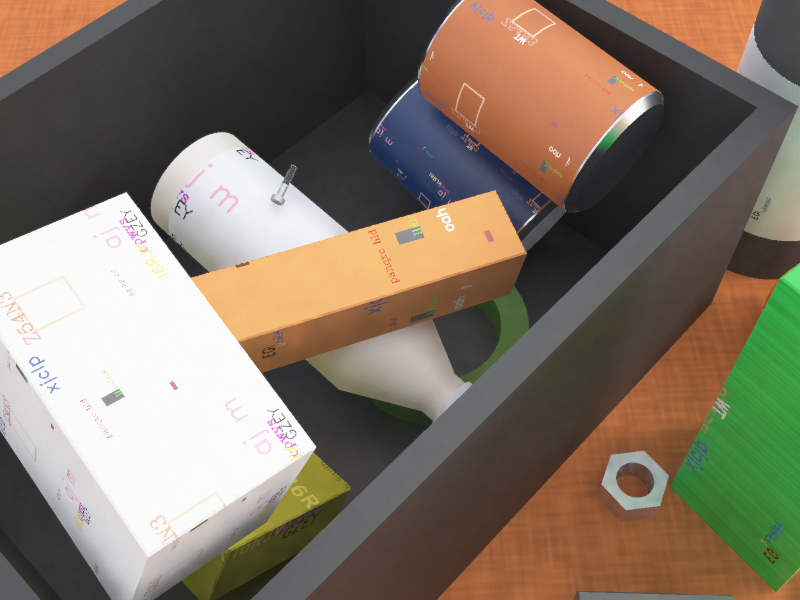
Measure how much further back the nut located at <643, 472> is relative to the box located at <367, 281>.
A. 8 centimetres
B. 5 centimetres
A
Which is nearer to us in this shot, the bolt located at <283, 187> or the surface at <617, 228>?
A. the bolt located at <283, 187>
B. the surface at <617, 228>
A
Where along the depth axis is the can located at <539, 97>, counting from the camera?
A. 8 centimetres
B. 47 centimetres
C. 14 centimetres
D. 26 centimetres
B
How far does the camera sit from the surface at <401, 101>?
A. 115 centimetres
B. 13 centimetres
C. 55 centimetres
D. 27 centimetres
C
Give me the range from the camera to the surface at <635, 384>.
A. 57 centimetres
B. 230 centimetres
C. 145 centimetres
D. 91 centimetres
A
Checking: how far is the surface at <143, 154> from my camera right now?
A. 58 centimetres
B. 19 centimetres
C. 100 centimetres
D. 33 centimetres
A
